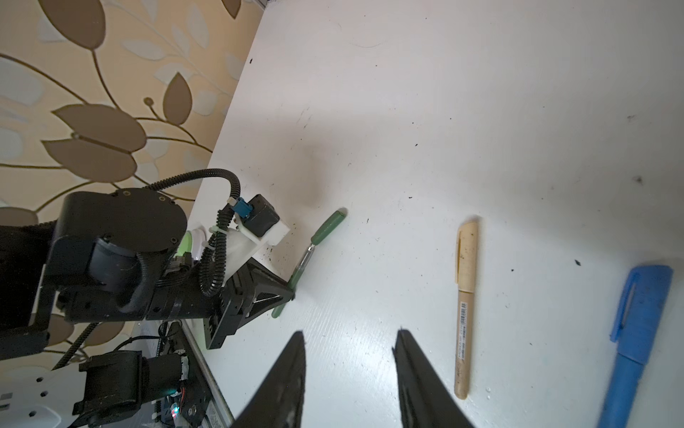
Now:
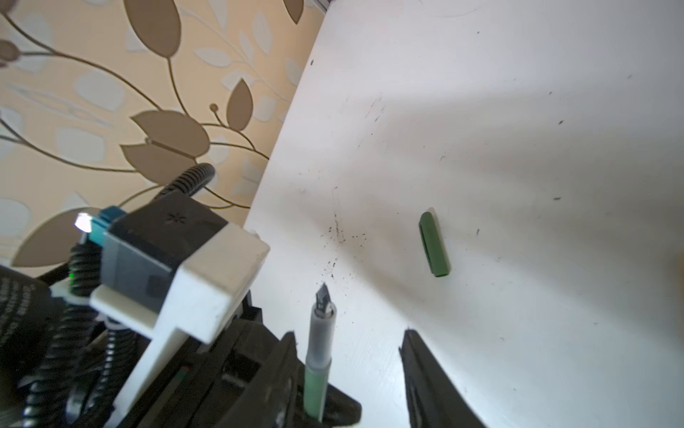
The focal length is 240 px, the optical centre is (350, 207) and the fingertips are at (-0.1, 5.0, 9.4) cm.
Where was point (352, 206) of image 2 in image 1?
[285, 201]
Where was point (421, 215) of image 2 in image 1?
[332, 209]
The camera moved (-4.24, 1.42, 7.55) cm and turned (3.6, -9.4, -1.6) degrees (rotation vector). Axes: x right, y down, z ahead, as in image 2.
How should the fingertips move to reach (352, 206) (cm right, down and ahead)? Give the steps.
In image 1: (285, 201)
Lens distortion: small
Without the rotation = (285, 201) rotated by (-3.6, 9.4, 1.6) degrees = (326, 215)
Parallax in x = 326 − 352 = -26 px
Pixels from centre = 326 − 350 = -24 px
Depth = (focal length × move right − pixels from centre × move ahead) / parallax = (240 × (-4.24) − (-24) × 7.55) / (-26) = (-1017.6 − (-181.2)) / (-26) = -836.4 / (-26) = 32.2 cm
Right of the camera = (x − centre x) × depth / focal length = (352 − 350) × 32.2 / 240 = 0.3 cm
Down from the camera = (y − centre y) × depth / focal length = (206 − 207) × 32.2 / 240 = -0.1 cm
Offset = (right, down, depth) − fingertips = (0.3, -0.1, 32.2) − (-0.1, 5.0, 9.4) = (0.4, -5.1, 22.8) cm
Would closing now pinch that exact spot? no
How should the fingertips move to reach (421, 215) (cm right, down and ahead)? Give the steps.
In image 1: (332, 209)
Lens distortion: small
Without the rotation = (332, 209) rotated by (-3.6, 9.4, 1.6) degrees = (371, 224)
Parallax in x = 371 − 421 = -50 px
Pixels from centre = 371 − 350 = 21 px
Depth = (focal length × move right − pixels from centre × move ahead) / parallax = (240 × (-4.24) − 21 × 7.55) / (-50) = (-1017.6 − 158.55) / (-50) = -1176.15 / (-50) = 23.5 cm
Right of the camera = (x − centre x) × depth / focal length = (421 − 350) × 23.5 / 240 = 7.0 cm
Down from the camera = (y − centre y) × depth / focal length = (215 − 207) × 23.5 / 240 = 0.8 cm
Offset = (right, down, depth) − fingertips = (7.0, 0.8, 23.5) − (-0.1, 5.0, 9.4) = (7.1, -4.2, 14.1) cm
Would closing now pinch that exact spot? no
